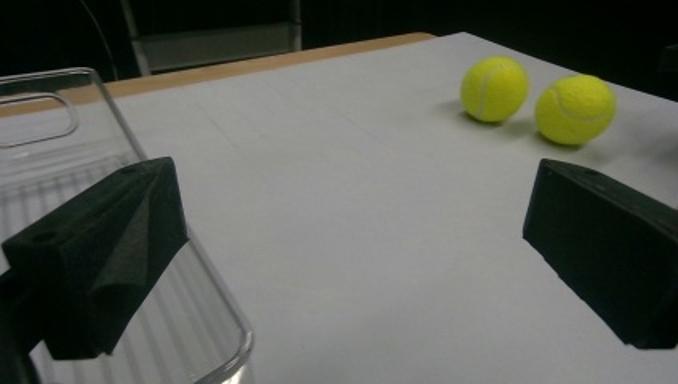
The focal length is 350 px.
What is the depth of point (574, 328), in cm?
18.7
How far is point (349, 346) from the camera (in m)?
0.171
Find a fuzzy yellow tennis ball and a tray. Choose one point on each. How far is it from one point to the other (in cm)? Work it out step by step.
Fuzzy yellow tennis ball: pixel (494, 84), depth ≈ 33.4 cm
Tray: pixel (55, 117), depth ≈ 32.7 cm
Difference across the image ≈ 42.3 cm
Depth difference = 33.4 - 32.7 = 0.7 cm
Distance = √(difference across the image² + depth difference²) = √(42.3² + 0.7²) = 42.3 cm
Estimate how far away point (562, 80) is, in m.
0.325
